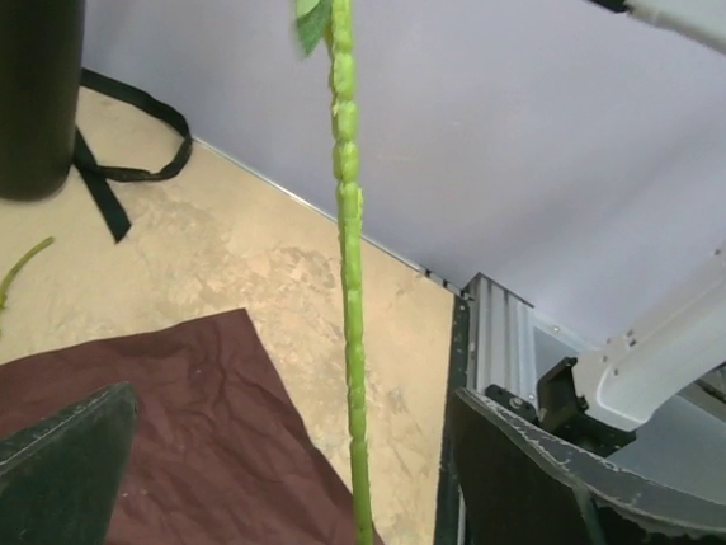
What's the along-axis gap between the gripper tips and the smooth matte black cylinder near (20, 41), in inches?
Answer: approximately 13.1 inches
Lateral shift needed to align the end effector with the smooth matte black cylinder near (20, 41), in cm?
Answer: left by 21.3 centimeters
